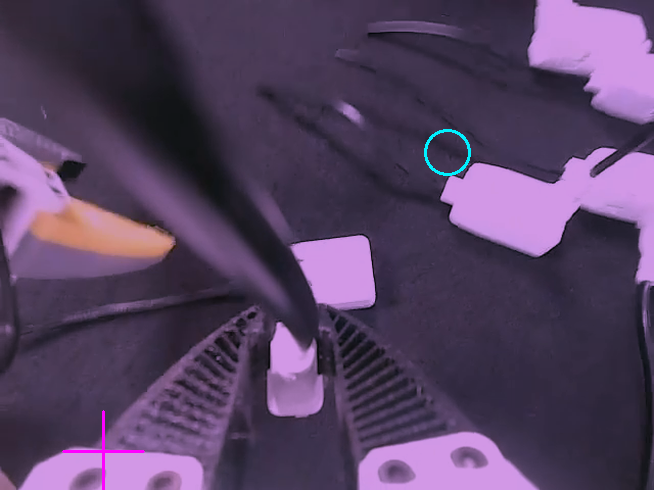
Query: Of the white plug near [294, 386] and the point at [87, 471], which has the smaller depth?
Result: the point at [87, 471]
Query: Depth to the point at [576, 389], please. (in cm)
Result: 20.8cm
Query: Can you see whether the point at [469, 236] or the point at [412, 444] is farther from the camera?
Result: the point at [469, 236]
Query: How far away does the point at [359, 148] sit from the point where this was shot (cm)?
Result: 25.1cm
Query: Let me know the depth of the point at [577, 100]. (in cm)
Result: 25.5cm
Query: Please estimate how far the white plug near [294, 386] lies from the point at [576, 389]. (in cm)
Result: 15.4cm
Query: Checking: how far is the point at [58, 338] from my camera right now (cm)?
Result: 22.7cm
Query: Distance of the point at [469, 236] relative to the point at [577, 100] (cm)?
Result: 10.2cm
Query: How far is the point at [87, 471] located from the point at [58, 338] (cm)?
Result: 18.0cm
